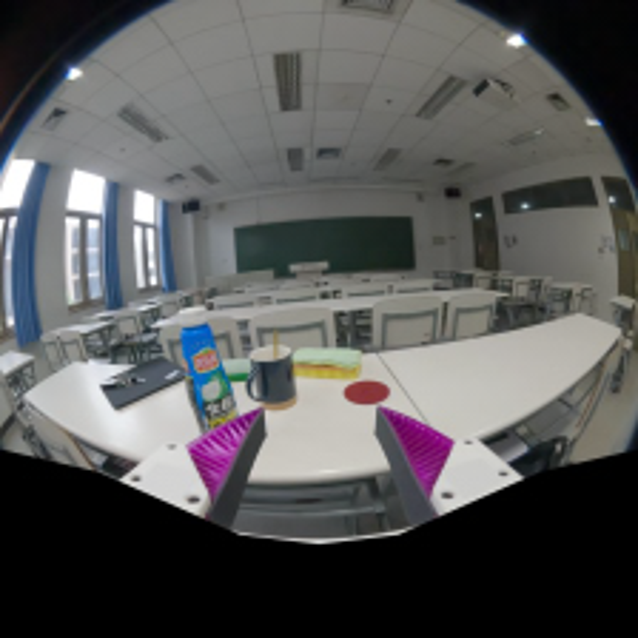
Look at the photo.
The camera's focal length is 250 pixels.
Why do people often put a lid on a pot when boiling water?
A lid keeps heat and steam in, so the water boils sooner and less energy is wasted.
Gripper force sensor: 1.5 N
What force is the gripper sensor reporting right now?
The gripper force sensor is reporting 1.5 N.
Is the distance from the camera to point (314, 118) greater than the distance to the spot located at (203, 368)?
yes
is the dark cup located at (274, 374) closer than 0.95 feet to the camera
no
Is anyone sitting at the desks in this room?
No, there is nobody to be seen at the desks.
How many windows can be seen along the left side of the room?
Three windows
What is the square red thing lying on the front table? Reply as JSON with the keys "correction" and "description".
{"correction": "The red thing is round, not square.", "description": "a flat, dark red disc"}
